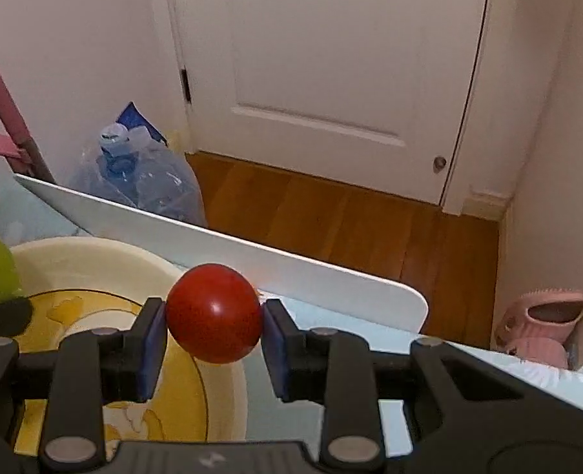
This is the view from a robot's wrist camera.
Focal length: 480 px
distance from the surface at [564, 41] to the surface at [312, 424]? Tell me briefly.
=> roughly 100.2 cm
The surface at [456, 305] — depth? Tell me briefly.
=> Looks like 115.7 cm.
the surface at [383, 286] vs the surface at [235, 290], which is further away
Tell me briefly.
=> Looks like the surface at [383, 286].
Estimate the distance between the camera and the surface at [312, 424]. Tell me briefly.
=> Roughly 22.5 cm from the viewpoint.
